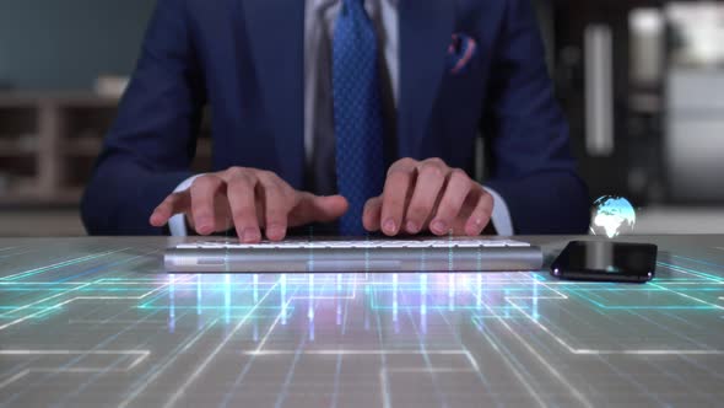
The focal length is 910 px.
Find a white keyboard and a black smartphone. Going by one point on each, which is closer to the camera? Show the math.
White keyboard: at (352, 243), depth ≈ 73.5 cm
Black smartphone: at (606, 262), depth ≈ 66.3 cm
Depths: 66.3 < 73.5
Answer: black smartphone
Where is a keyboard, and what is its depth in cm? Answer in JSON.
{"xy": [352, 256], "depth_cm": 67.3}
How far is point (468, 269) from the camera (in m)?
0.675
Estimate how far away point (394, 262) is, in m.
0.672
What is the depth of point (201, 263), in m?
0.673
